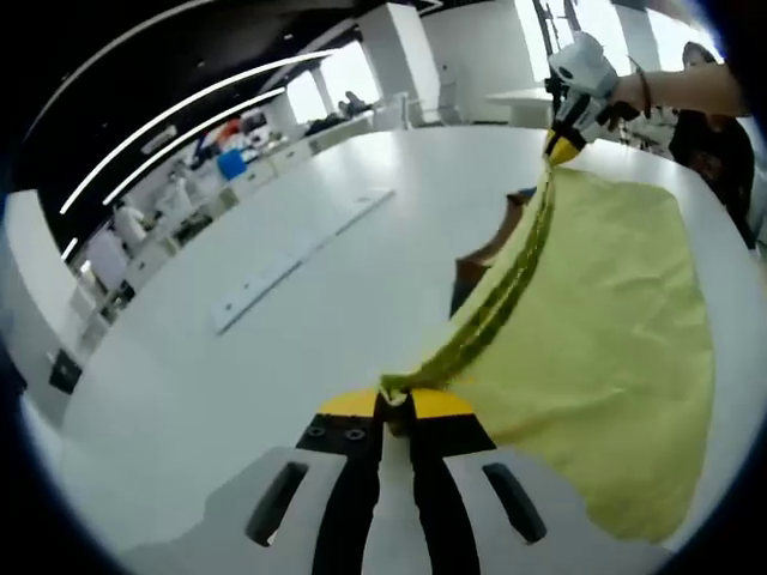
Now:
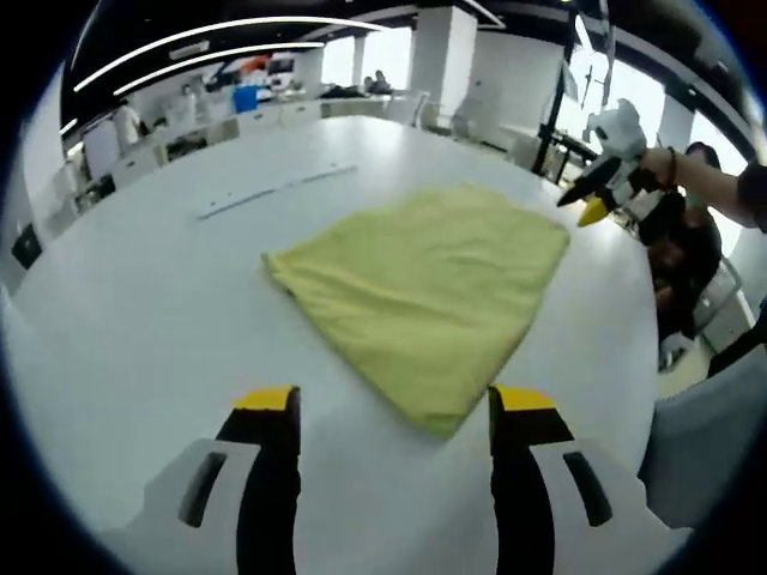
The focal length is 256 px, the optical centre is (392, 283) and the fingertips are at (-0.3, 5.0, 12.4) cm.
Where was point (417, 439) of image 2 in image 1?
out of view
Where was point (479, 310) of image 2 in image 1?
[674, 361]
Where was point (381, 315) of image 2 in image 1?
[597, 431]
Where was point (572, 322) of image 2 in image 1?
[732, 317]
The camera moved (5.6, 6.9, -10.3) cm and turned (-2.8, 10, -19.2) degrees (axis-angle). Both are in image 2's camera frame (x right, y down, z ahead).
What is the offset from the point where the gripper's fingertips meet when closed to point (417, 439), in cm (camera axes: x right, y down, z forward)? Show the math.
Match in image 1: out of view, so can't triangulate
Estimated depth ≈ 13.0 cm
Right of the camera ≈ 1.5 cm
Down from the camera ≈ 9.2 cm
From the fingertips = (right, down, depth) − fingertips = (1.5, 9.2, 13.0) − (-0.3, 5.0, 12.4) = (1.8, 4.2, 0.6) cm
If I closed now, would that point be between the fingertips? no
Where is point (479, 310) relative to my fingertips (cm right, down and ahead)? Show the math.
Match in image 1: (674, 361)
Lens distortion: too large to triangulate
Estimated depth ≈ 20.4 cm
Right of the camera ≈ 7.3 cm
Down from the camera ≈ 2.3 cm
From the fingertips = (right, down, depth) − fingertips = (7.3, 2.3, 20.4) − (-0.3, 5.0, 12.4) = (7.6, -2.7, 8.0) cm
If I closed now, would that point be between the fingertips? no
